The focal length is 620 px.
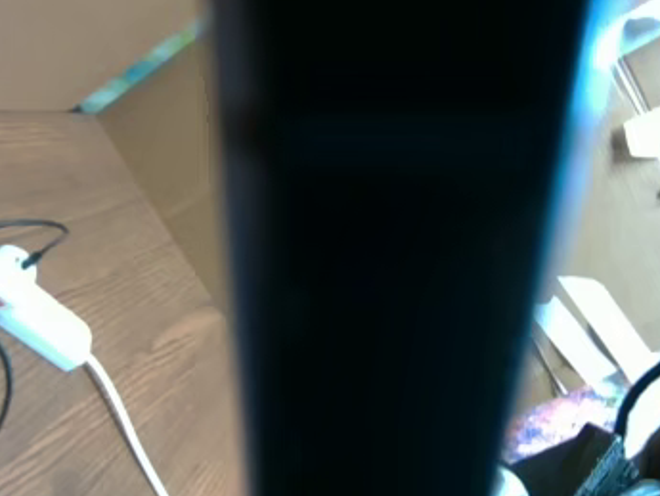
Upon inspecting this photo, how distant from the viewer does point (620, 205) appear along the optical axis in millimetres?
979

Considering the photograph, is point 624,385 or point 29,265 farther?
point 624,385

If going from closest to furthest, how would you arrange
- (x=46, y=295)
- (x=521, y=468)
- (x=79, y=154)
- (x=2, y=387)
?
1. (x=521, y=468)
2. (x=2, y=387)
3. (x=46, y=295)
4. (x=79, y=154)

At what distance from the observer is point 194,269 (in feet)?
3.579

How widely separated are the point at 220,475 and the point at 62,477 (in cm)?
27.8

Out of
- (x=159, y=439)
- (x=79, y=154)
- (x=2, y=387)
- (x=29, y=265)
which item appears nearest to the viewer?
(x=2, y=387)

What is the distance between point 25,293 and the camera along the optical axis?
0.623 m

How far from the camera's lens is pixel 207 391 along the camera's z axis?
923 millimetres

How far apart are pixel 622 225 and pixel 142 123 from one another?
80.8 centimetres

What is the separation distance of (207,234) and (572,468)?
963 millimetres

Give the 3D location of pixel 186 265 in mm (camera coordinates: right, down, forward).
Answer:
(-249, 31, 1075)

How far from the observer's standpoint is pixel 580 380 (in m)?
1.008

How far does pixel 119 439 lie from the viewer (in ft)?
2.311

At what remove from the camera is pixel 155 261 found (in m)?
0.990

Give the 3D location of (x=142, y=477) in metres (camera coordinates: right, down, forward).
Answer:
(-0.219, 0.268, 0.706)

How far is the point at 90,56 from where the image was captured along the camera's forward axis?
0.868 meters

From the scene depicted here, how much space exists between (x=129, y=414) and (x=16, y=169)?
0.349 metres

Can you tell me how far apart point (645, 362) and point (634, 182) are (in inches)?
11.25

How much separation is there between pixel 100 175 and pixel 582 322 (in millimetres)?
805

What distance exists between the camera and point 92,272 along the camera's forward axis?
0.827 meters

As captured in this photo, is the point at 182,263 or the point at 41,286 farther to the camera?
the point at 182,263

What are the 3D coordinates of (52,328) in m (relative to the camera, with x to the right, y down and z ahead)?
(-0.303, 0.088, 0.668)

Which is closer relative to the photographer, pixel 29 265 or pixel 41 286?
pixel 29 265
